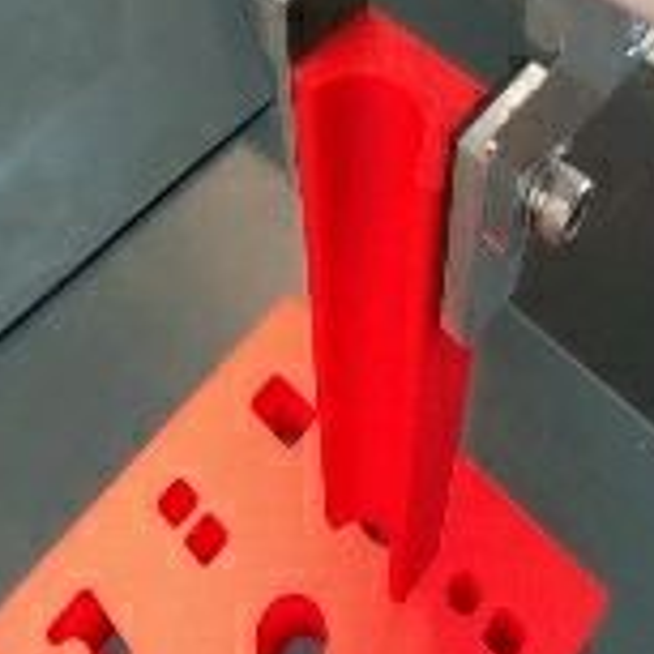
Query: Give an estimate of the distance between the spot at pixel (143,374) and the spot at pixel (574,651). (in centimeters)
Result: ~30.1 centimeters
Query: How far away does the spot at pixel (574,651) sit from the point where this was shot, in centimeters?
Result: ~30.5 centimeters
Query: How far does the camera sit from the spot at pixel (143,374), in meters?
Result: ~0.459 meters
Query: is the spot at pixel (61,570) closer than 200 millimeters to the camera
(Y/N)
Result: N
